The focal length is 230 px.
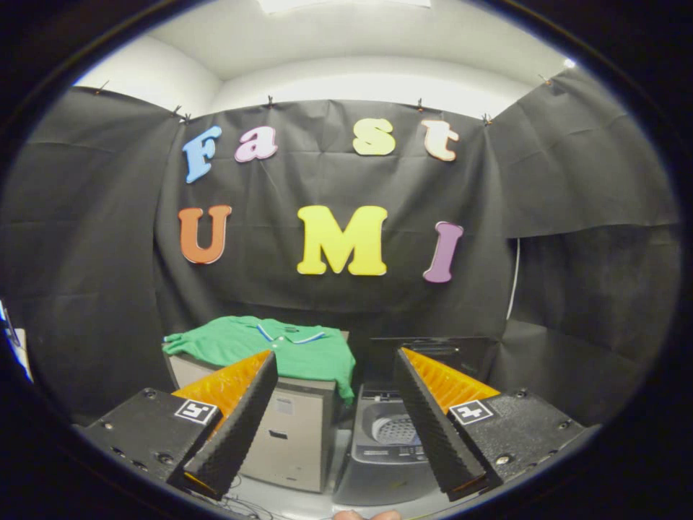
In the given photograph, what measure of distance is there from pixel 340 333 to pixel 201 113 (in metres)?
1.601

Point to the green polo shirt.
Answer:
(276, 347)

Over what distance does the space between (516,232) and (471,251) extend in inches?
9.58

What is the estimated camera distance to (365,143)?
0.922 m

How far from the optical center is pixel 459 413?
0.197 ft

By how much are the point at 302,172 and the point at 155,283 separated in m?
1.004

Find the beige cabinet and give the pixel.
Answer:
(294, 440)

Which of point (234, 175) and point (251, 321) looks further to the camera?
point (234, 175)

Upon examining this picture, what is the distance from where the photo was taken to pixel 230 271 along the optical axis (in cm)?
93.4

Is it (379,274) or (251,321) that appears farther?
(379,274)

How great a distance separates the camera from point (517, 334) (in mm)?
743

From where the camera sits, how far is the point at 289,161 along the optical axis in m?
0.917

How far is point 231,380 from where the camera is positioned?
9.3cm

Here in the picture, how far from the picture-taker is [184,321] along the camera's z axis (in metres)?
0.947

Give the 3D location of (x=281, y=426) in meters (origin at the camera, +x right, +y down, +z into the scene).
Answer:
(-0.118, 0.357, 0.310)

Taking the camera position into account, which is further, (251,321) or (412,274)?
(412,274)

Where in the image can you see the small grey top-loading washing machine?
(386, 444)

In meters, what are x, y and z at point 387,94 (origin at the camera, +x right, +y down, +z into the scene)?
(0.226, -1.022, 0.916)

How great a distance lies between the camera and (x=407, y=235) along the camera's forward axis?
3.022ft

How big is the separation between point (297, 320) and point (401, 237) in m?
0.586
